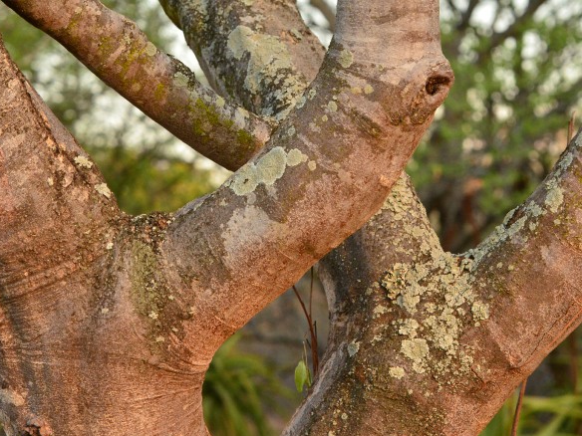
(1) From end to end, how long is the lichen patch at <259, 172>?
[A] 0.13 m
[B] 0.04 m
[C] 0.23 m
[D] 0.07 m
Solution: D
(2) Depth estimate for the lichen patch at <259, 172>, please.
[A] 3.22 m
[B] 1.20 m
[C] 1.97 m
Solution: B
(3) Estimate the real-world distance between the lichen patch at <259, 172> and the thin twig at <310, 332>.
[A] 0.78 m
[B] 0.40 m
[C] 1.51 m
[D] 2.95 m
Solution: B
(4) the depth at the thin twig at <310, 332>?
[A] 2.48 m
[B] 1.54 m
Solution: B
